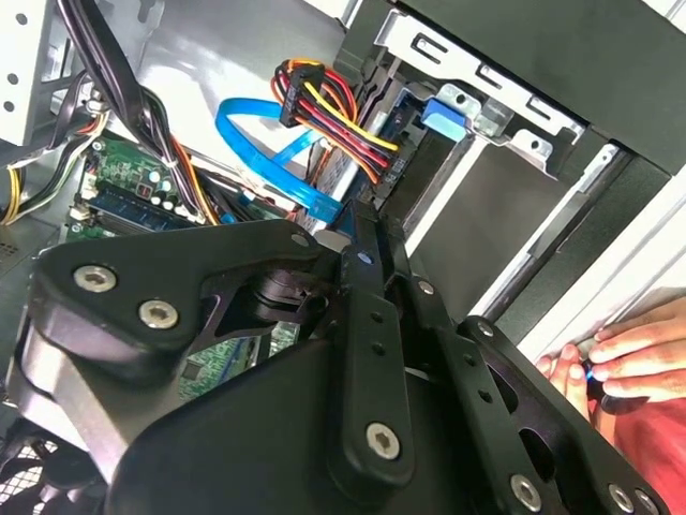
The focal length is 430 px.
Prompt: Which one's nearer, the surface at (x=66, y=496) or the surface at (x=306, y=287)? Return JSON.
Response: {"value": "surface at (x=306, y=287)"}

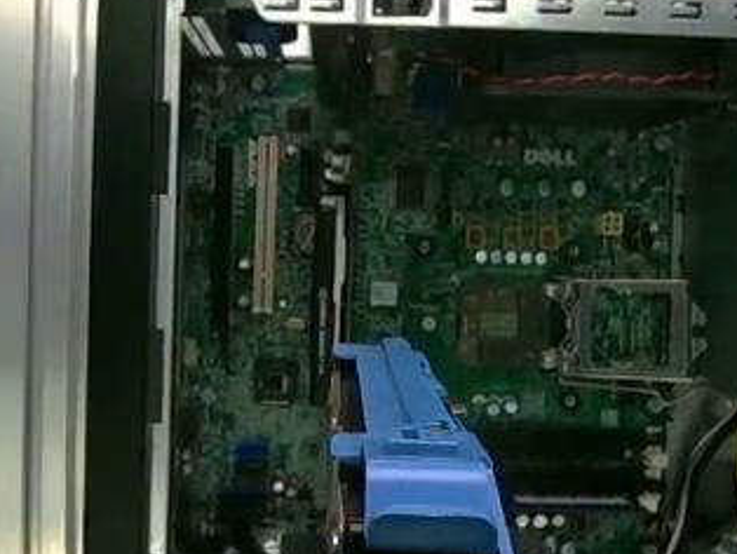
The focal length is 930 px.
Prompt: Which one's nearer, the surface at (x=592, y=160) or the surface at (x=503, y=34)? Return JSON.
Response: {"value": "surface at (x=503, y=34)"}

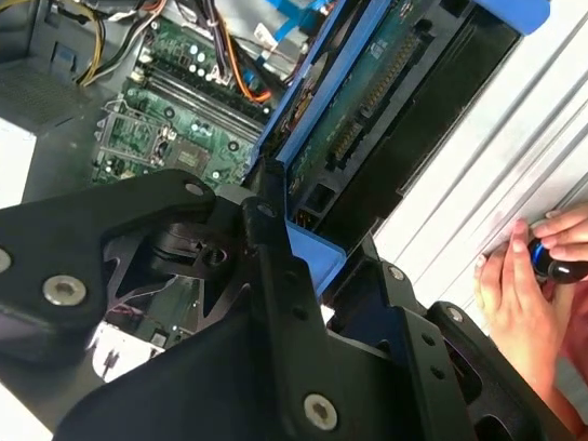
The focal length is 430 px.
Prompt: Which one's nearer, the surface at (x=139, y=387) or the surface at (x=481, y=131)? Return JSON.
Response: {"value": "surface at (x=139, y=387)"}

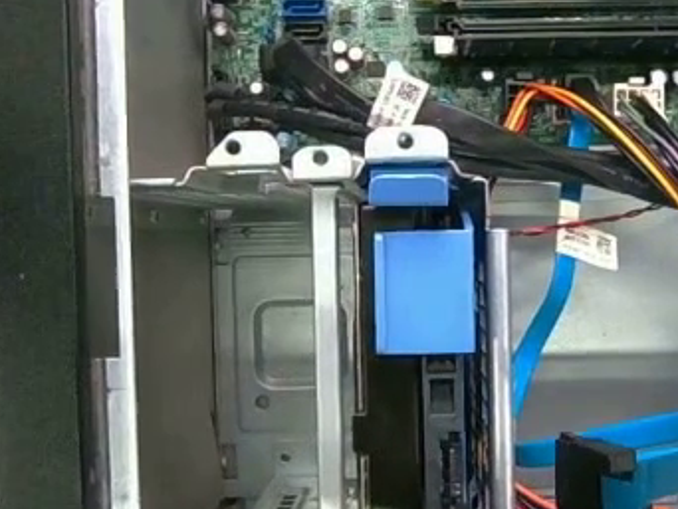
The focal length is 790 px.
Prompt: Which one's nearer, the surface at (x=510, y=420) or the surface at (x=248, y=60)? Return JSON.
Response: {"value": "surface at (x=510, y=420)"}

